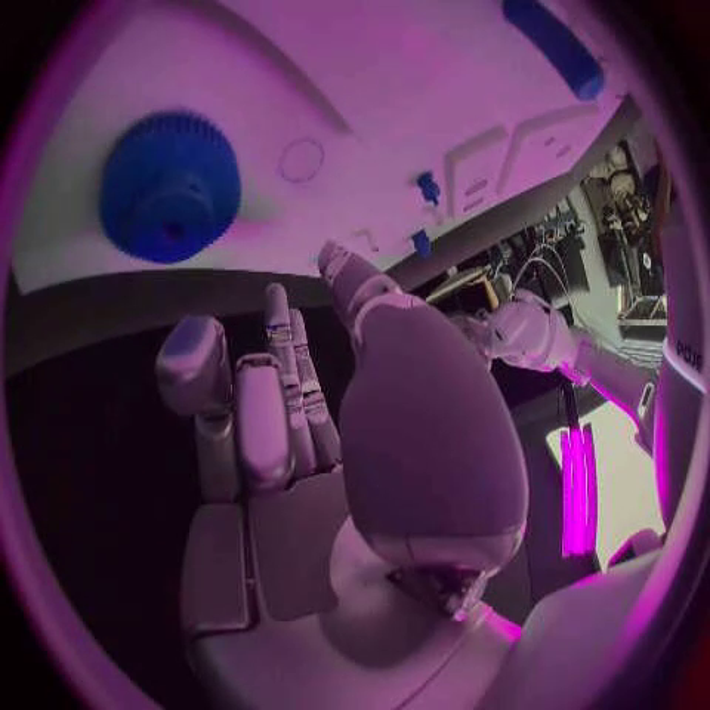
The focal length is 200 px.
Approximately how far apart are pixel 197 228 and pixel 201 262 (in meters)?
0.060

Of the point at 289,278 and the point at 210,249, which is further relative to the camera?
the point at 289,278

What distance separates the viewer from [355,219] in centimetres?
15.5

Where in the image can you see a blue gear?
[172,185]

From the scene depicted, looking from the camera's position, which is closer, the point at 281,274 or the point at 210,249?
the point at 210,249

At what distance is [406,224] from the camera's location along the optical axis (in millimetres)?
197

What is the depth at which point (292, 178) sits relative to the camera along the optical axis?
9.0 centimetres

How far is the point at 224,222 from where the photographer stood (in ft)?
0.234

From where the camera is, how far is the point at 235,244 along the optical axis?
0.114 m

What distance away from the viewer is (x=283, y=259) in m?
0.163

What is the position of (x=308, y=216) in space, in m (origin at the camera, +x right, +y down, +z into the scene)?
(-0.029, -0.078, 0.127)

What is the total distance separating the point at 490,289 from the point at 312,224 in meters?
1.819

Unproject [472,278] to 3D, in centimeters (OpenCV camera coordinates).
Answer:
(96.5, -47.5, 134.5)

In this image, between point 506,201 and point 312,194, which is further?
point 506,201

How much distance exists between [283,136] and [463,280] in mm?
1650

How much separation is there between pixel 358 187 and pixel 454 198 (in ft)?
0.376

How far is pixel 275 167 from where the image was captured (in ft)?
0.260

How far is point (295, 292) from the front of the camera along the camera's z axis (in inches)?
10.14
